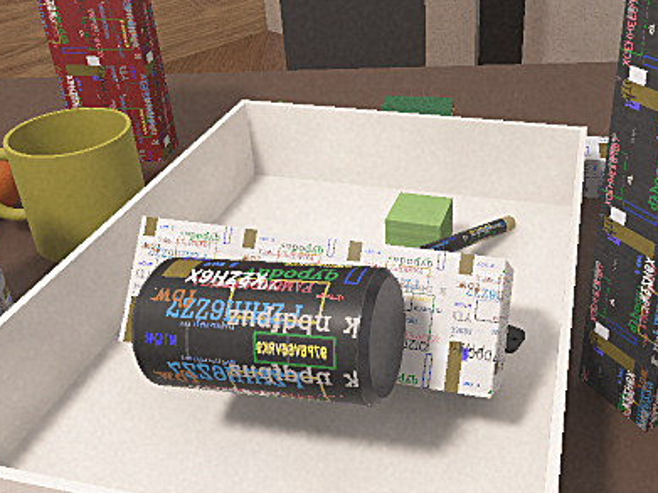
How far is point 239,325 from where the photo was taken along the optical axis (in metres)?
0.354

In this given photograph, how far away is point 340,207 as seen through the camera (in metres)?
0.641

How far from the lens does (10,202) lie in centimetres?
66.3

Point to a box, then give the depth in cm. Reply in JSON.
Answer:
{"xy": [108, 51], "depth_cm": 69.0}

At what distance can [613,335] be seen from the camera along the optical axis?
1.344ft

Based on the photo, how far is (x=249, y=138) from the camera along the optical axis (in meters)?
0.682

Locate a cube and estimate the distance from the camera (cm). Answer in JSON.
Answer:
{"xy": [418, 219], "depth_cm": 53.7}

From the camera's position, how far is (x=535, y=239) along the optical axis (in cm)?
57.7

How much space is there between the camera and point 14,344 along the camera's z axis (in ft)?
1.430
